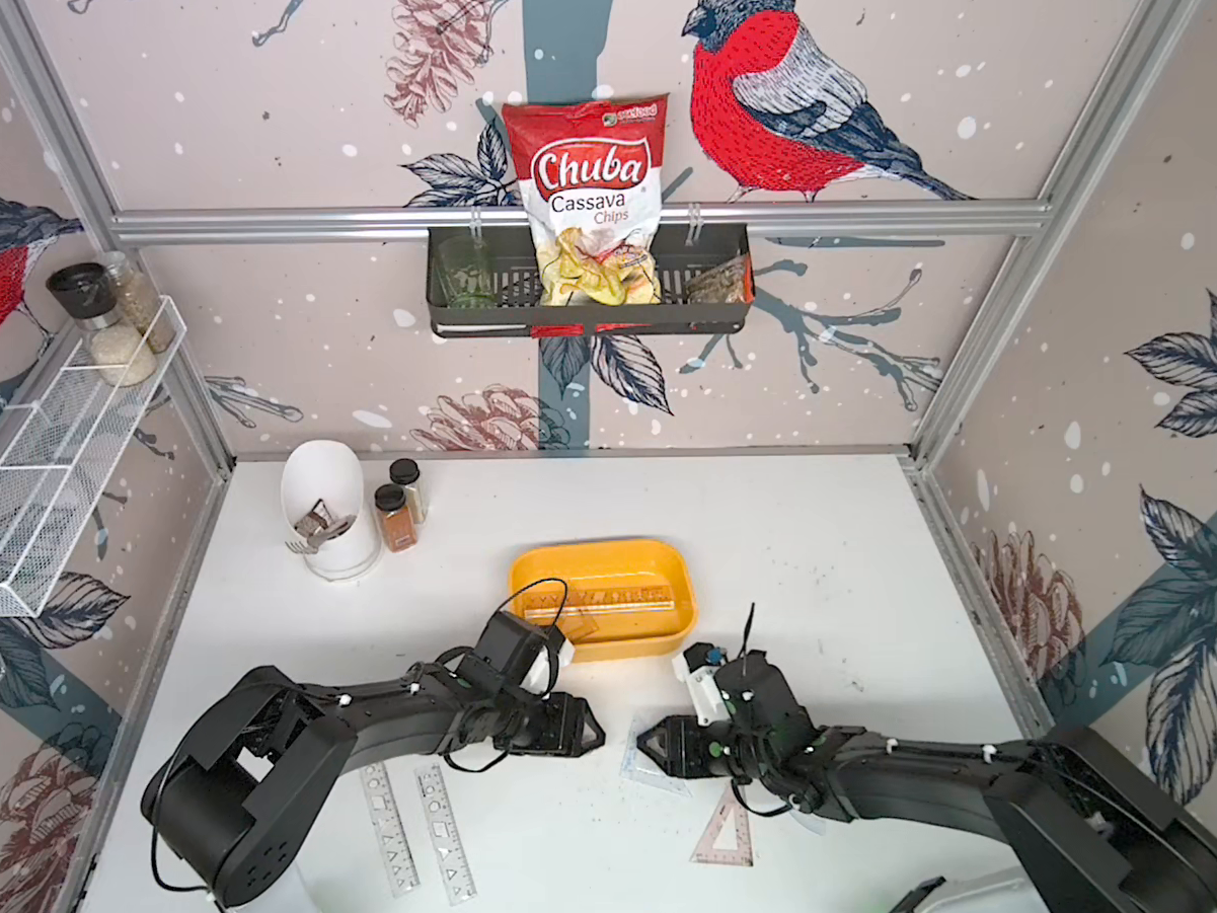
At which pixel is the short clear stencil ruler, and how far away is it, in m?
(450, 850), 0.835 m
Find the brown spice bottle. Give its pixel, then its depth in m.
(399, 521), 1.060 m
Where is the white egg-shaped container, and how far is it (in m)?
(323, 483), 1.024 m
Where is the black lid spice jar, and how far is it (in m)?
(86, 290), 0.785 m
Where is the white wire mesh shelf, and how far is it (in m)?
(59, 448), 0.807 m
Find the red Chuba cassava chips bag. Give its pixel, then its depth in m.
(590, 171), 0.820 m
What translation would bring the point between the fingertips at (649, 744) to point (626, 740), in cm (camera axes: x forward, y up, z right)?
2.0, -0.1, -2.5
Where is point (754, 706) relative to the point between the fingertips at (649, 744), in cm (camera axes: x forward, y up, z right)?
-17.8, 9.2, 7.6
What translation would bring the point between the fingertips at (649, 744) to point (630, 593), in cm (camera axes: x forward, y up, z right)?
15.4, 16.7, -0.2
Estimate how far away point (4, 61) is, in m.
0.783
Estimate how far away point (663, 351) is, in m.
1.163
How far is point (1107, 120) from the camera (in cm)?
83.9
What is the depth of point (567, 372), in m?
1.182
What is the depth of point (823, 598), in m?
1.054
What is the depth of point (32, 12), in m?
0.782
